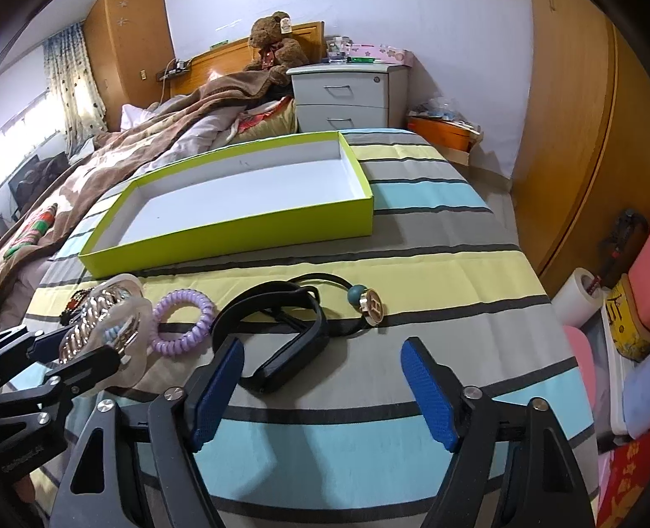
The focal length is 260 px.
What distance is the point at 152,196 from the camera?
27.9 centimetres

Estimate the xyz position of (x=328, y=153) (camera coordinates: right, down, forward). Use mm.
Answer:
(4, -128, 278)

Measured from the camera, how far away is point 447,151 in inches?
37.98

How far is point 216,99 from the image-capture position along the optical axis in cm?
75.8

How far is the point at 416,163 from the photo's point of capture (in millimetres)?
269

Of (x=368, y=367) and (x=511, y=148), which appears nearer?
(x=368, y=367)

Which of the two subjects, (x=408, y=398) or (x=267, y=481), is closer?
(x=267, y=481)

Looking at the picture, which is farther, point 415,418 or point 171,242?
point 171,242

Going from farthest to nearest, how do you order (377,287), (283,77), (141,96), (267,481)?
(141,96) → (283,77) → (377,287) → (267,481)

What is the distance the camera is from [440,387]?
7.4cm

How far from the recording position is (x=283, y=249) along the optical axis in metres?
0.19

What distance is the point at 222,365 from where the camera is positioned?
3.46 inches

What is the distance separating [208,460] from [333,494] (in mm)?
64

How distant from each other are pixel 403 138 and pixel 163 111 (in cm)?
139.6

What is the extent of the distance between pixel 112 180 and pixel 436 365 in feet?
2.69

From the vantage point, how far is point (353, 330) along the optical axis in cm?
13.8

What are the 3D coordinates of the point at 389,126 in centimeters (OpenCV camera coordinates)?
(24.4, -52.5, 85.8)

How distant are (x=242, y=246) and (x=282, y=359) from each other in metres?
0.10

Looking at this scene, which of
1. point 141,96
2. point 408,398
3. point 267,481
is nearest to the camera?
point 267,481

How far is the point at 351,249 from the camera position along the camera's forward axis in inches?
7.12

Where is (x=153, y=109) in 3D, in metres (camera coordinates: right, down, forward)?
(-1.338, -1.242, 1.420)

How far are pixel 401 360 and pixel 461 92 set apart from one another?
1348 millimetres

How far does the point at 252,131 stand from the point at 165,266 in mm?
824
